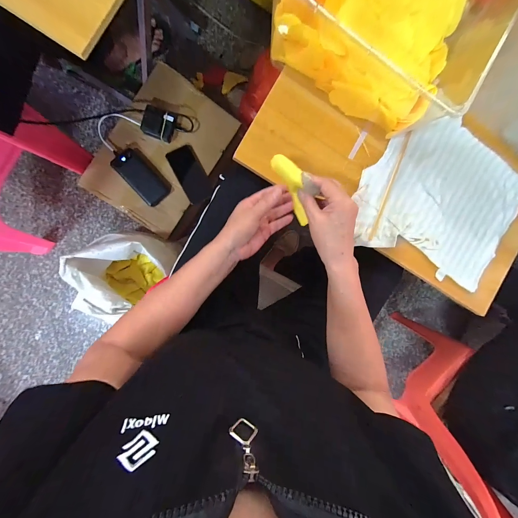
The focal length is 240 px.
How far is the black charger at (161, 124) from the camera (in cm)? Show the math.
Edge pixels: (142, 117), (176, 129)
Actual size ~ 10.0 cm
Size in the image = sqrt((176 - 142)**2 + (129 - 117)**2) = 36 px
Distance = focal length * actual size / size in the image = 240 * 10.0 / 36 = 66.7 cm
